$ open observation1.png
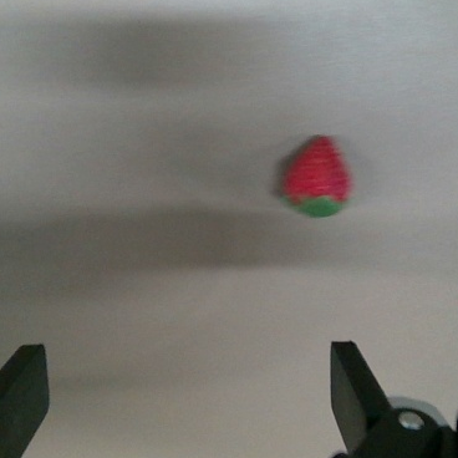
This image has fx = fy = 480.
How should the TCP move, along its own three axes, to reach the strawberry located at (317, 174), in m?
right by 0.056; up by 0.052; forward by 0.063
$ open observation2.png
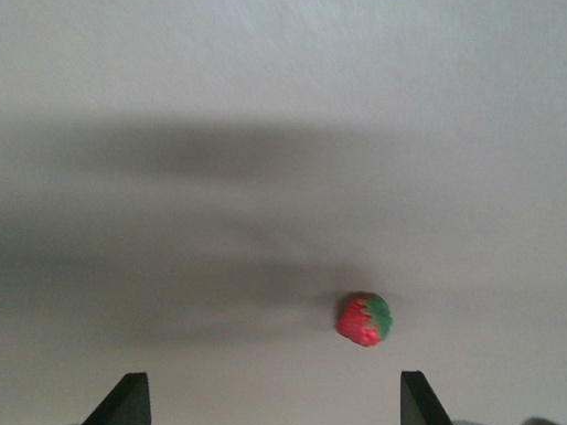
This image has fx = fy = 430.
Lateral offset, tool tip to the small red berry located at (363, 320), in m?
right by 0.050
